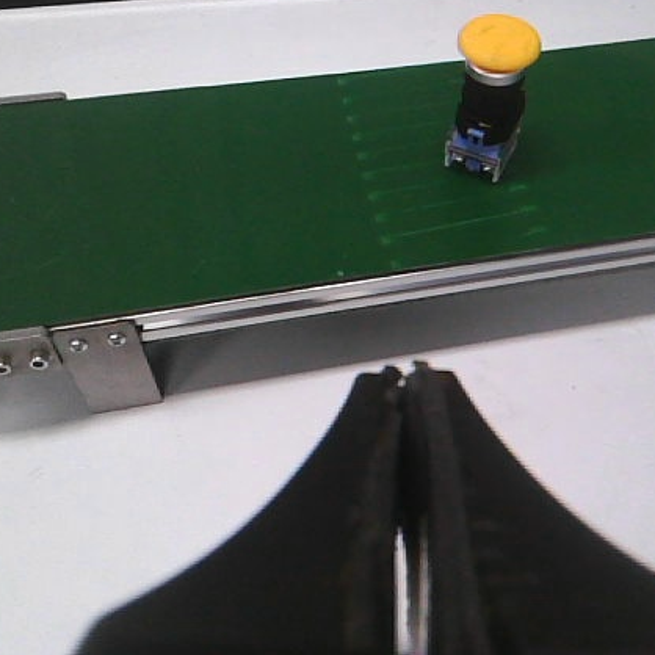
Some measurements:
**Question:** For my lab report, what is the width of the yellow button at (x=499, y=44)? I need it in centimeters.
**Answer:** Approximately 3.5cm

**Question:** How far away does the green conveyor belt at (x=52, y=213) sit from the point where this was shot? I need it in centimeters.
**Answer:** Approximately 36.5cm

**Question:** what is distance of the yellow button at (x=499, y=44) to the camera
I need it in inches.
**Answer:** Approximately 13.1in

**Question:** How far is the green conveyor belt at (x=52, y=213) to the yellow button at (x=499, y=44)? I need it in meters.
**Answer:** Approximately 0.221m

